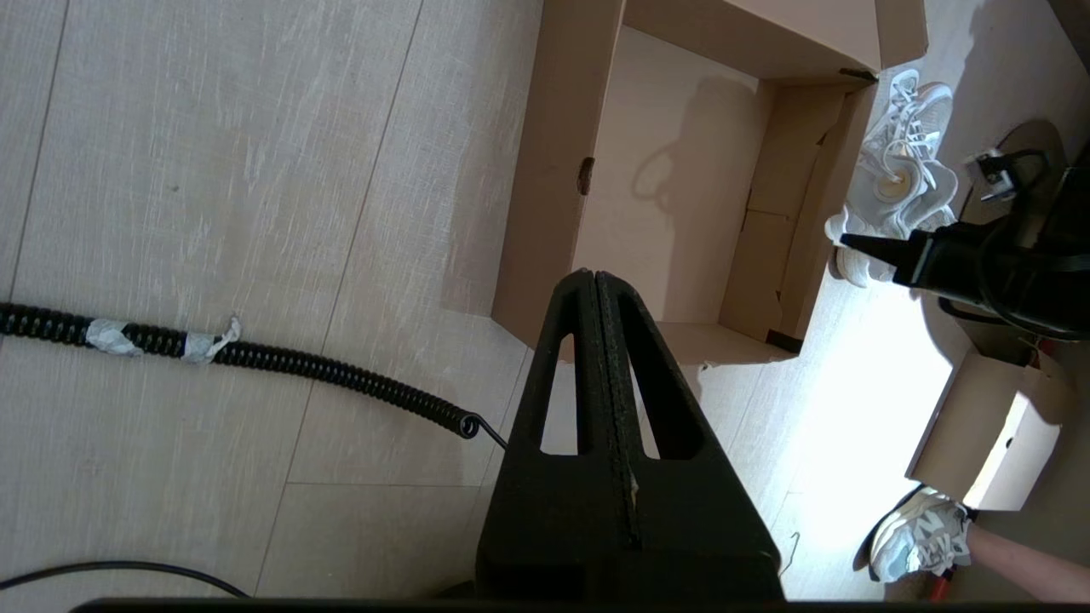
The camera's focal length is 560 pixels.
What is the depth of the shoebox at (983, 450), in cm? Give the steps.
Actual size ≈ 28.8 cm
Edges: (960, 500), (1025, 366)
Apparent size = √((1025 - 960)² + (500 - 366)²) = 149 px
Depth = focal length · actual size / apparent size = 560 · 28.8 / 149 = 108.2 cm
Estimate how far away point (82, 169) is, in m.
0.366
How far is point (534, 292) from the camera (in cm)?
48.4
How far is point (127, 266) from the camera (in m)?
0.395
